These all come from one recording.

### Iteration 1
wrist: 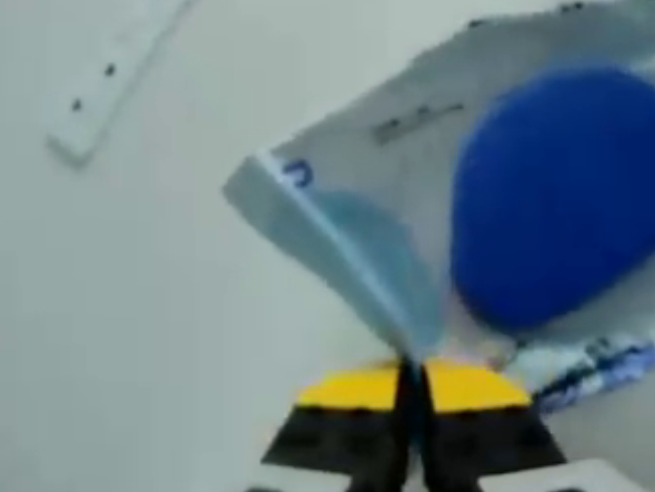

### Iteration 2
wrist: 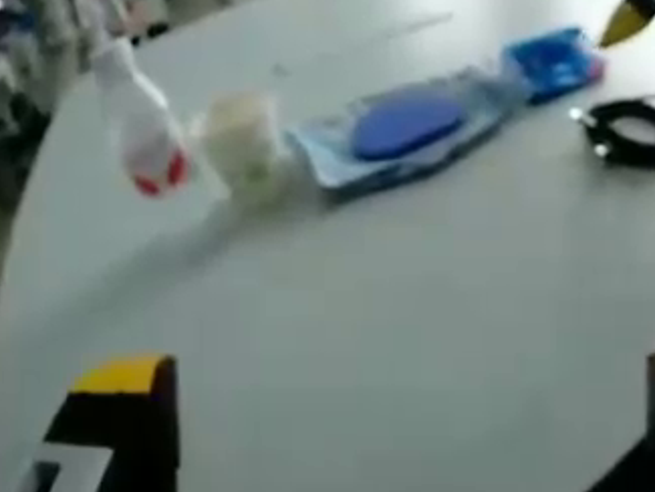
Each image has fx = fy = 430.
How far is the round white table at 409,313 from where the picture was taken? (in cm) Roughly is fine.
Approximately 26 cm.

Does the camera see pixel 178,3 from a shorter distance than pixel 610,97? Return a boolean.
false

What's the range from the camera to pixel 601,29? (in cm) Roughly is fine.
The camera is 47 cm from pixel 601,29.

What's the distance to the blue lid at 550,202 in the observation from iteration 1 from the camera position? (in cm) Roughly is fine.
It's 12 cm away.

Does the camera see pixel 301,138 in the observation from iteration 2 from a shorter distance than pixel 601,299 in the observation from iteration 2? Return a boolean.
false

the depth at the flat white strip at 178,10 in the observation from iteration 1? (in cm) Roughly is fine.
Depth: 25 cm.

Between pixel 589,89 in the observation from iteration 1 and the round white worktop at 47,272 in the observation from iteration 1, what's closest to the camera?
That's pixel 589,89 in the observation from iteration 1.

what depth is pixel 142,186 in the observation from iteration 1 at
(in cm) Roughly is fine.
That's 24 cm.

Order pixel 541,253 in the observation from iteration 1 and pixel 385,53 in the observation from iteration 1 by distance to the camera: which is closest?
That would be pixel 541,253 in the observation from iteration 1.

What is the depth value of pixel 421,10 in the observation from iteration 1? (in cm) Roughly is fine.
Somewhere near 22 cm.

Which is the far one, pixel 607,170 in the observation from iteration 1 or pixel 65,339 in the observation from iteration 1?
It's pixel 65,339 in the observation from iteration 1.

